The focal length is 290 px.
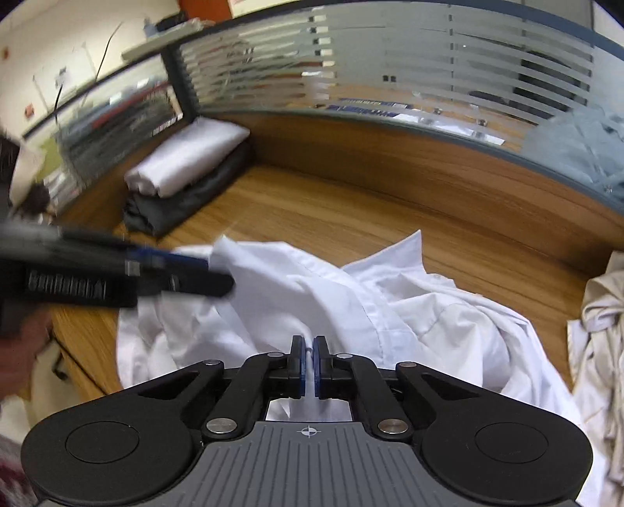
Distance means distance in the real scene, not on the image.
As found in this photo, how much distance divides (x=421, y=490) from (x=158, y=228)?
2.031ft

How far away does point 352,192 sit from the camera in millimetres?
531

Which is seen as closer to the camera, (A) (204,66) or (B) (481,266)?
(B) (481,266)

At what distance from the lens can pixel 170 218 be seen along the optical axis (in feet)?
1.814

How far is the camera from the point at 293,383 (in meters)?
0.093

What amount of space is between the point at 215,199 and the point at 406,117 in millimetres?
429

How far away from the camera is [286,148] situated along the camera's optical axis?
580mm

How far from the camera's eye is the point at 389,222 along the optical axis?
46.7 cm

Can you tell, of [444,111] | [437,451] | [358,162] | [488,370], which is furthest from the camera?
[358,162]

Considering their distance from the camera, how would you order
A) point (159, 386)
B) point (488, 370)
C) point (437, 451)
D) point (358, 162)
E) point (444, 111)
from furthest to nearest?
point (358, 162) > point (444, 111) > point (488, 370) > point (159, 386) > point (437, 451)

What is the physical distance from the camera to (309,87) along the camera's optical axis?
447 millimetres

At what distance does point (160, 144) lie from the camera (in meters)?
0.628

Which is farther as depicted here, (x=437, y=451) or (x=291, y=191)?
(x=291, y=191)

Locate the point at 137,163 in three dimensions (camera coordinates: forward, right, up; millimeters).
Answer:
(601, -435, 280)

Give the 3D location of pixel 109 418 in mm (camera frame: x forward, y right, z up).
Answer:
(50, -47, -34)

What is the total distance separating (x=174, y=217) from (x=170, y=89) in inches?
15.32

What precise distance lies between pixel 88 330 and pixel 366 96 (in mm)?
649

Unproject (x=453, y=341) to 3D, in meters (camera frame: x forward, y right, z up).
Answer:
(0.240, 0.130, -0.061)

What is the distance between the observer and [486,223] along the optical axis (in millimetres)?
413

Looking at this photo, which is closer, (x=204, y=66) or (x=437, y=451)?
(x=437, y=451)

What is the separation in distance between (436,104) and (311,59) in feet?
0.734

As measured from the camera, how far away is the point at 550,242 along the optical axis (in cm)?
34.7

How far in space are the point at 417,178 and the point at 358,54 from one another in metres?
0.225
